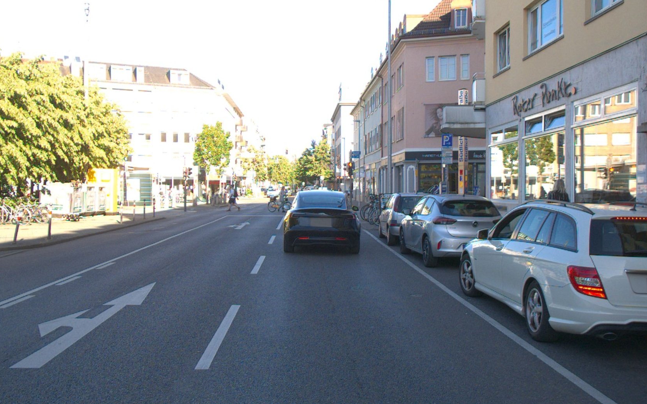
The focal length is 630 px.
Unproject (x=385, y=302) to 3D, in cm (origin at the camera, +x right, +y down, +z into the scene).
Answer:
(87, 132, 871)

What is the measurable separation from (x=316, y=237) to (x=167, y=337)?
7815mm

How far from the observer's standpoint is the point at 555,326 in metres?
6.37

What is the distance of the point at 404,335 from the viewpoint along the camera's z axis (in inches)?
264

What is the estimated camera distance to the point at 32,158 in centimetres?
2660

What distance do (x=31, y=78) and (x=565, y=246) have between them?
27745 mm

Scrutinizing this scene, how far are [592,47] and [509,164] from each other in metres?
8.74

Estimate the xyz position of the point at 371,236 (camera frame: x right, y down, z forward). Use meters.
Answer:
(1.54, 1.05, 20.13)

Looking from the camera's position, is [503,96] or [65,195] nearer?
[503,96]

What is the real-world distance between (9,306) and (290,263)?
5871mm

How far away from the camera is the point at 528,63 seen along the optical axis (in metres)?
19.3

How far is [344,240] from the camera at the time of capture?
46.5 ft

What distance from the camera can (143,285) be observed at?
32.2ft

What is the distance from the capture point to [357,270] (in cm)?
1201

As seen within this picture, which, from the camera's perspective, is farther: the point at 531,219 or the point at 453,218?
the point at 453,218

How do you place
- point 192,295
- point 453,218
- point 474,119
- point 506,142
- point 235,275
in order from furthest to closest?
point 474,119, point 506,142, point 453,218, point 235,275, point 192,295

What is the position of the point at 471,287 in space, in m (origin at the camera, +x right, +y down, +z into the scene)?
(2.20, 1.21, 9.35)

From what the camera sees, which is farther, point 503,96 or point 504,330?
point 503,96

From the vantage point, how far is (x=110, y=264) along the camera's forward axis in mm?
12901

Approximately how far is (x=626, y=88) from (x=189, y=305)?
10.6 metres

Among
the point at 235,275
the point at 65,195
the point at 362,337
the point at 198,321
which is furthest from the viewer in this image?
the point at 65,195

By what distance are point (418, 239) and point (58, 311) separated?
822 cm

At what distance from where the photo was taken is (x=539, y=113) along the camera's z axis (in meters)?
18.6
